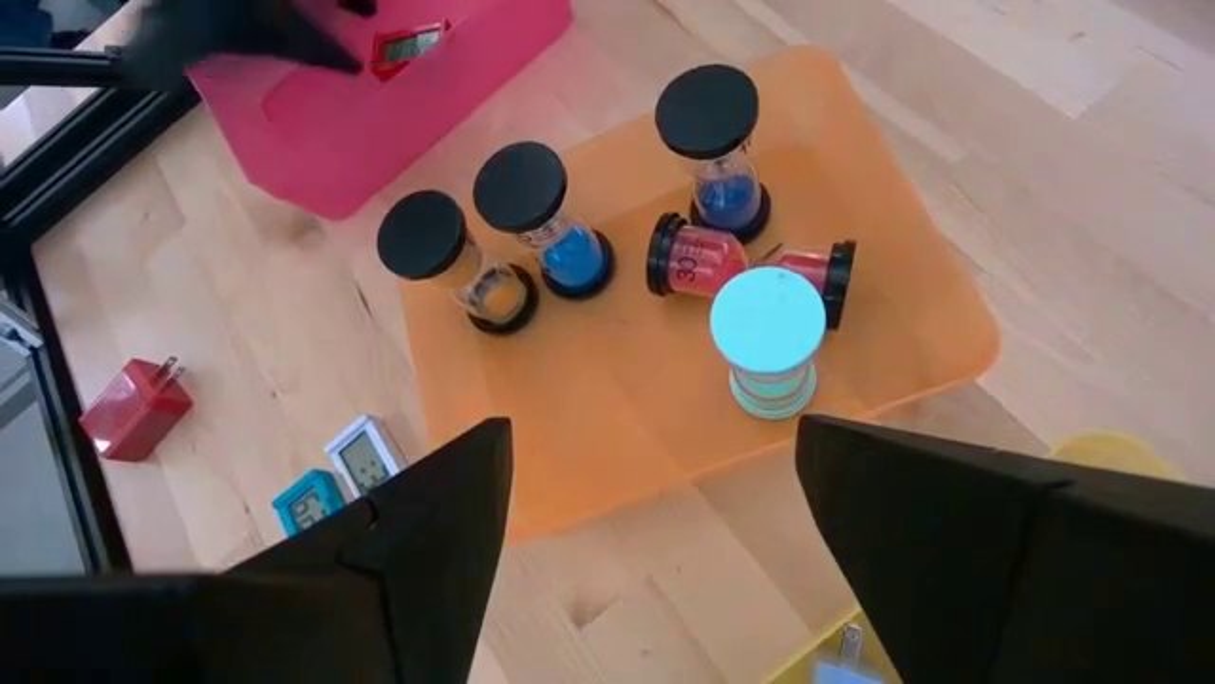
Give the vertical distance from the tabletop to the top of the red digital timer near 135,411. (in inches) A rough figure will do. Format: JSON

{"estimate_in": 1}

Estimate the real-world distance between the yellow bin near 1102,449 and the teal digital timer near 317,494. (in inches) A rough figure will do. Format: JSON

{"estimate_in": 16}

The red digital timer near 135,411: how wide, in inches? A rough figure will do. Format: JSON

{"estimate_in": 2}

